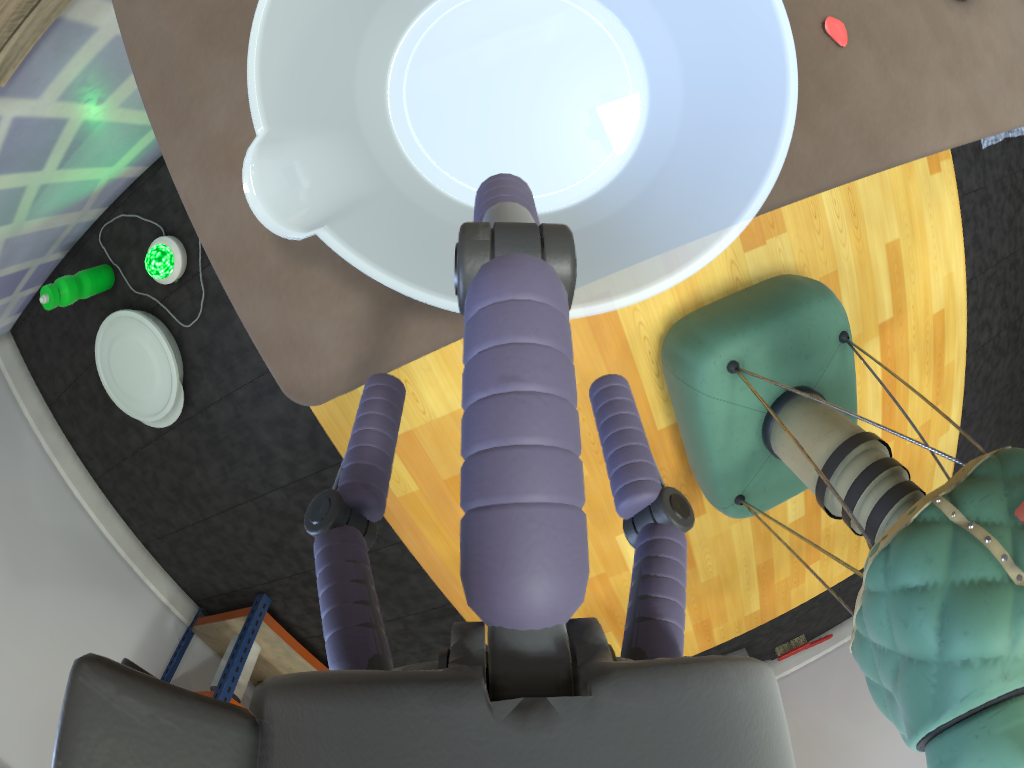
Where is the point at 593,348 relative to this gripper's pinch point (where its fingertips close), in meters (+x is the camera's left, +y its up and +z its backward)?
(-0.185, 0.070, -0.898)

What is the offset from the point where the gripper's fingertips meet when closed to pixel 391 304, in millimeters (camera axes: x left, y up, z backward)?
(63, 35, -119)

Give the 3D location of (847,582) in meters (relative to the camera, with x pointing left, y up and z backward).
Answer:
(-1.395, -0.825, -1.469)

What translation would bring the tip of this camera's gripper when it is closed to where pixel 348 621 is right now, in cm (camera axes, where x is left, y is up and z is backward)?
(3.1, -5.8, 4.6)

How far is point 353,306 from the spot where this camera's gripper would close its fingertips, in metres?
0.15

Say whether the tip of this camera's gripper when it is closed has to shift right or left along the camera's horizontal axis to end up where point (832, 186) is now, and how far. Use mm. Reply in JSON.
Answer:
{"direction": "right", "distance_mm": 209}

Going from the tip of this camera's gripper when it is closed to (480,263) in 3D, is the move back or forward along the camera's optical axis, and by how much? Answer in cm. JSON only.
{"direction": "back", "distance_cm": 7.1}

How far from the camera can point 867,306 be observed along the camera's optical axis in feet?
3.33

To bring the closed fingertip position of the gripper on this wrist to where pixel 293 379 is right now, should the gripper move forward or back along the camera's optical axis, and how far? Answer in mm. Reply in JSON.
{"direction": "forward", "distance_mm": 133}

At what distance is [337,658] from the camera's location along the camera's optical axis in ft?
0.26

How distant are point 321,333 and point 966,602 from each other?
637 millimetres

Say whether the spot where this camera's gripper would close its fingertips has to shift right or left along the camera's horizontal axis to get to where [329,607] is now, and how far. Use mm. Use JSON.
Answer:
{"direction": "left", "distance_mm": 36}

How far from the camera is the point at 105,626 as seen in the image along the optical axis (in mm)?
925

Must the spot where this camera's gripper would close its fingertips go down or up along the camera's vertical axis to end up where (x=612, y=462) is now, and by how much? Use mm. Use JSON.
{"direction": "down", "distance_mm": 31}

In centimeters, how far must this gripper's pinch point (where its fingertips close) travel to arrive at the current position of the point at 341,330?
15.7

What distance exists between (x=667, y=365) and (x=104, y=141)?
1.26 meters

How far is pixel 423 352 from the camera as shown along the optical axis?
0.864ft

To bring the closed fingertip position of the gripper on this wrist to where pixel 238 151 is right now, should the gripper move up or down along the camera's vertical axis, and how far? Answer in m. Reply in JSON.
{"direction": "up", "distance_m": 0.122}

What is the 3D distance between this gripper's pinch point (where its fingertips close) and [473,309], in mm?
73

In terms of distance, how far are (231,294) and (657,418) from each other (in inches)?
40.16
